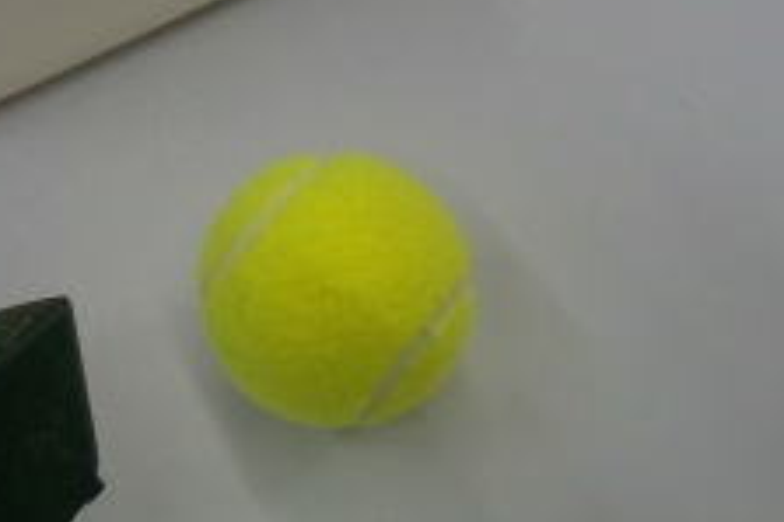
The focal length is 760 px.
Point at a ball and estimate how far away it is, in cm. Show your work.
Position in the image: (334, 271)
Edge pixels: (337, 155), (337, 425)
Span in pixels = 425 − 155 = 270 px
Actual span ≈ 6.1 cm
Distance from the camera = focal length × actual span / span in pixels = 760 × 6.1 / 270 = 17.2 cm
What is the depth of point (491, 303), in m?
0.222
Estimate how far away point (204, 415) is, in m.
0.208
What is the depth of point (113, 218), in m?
0.239
